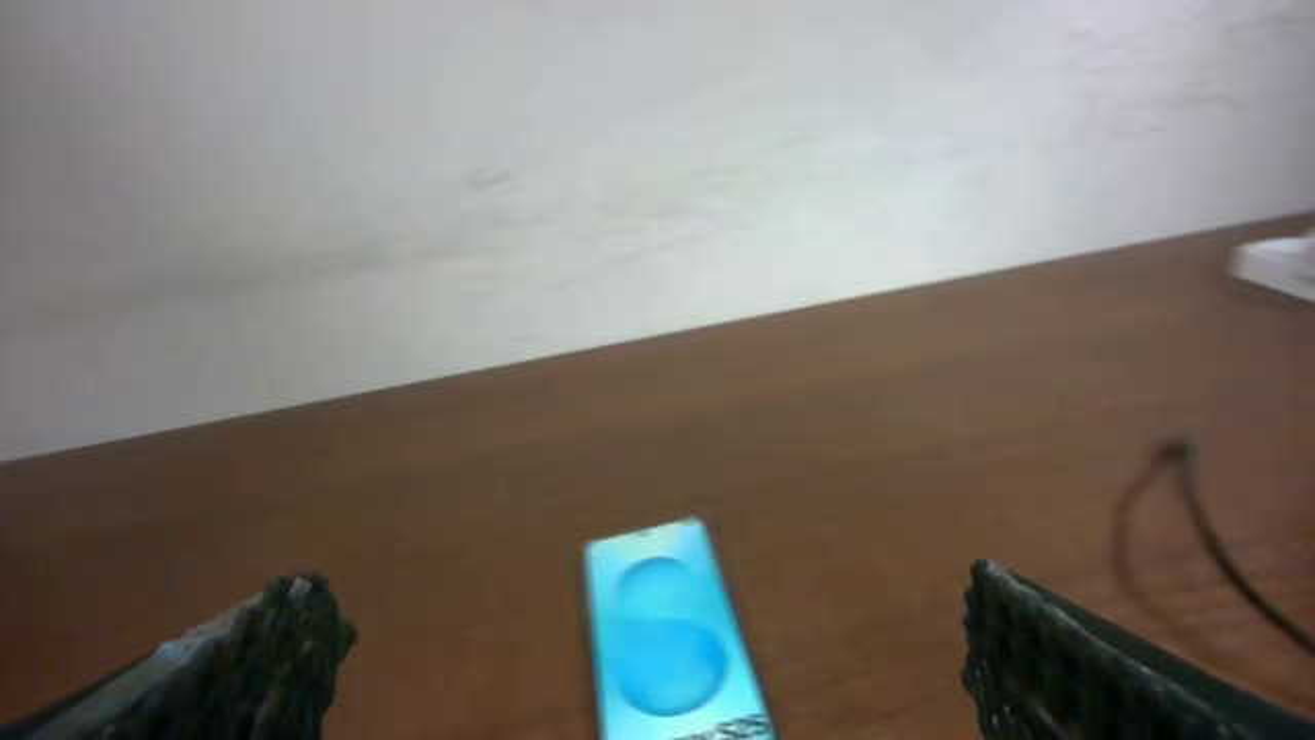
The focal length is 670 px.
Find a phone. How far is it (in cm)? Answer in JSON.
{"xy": [672, 669], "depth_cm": 30.1}
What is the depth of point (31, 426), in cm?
59.9
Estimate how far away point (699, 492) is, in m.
0.422
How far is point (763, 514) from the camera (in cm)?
39.3
